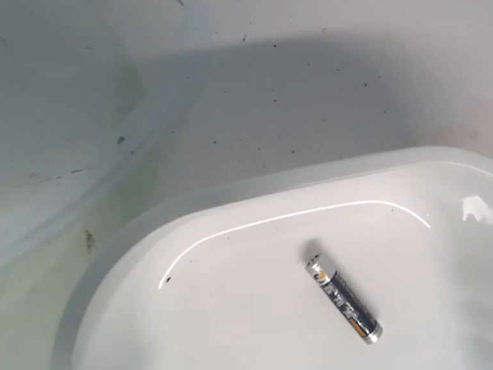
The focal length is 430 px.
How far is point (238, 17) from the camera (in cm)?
19.1
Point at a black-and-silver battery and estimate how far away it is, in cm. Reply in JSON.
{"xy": [327, 277], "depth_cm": 19.0}
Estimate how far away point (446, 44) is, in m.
0.205
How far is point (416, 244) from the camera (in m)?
0.198
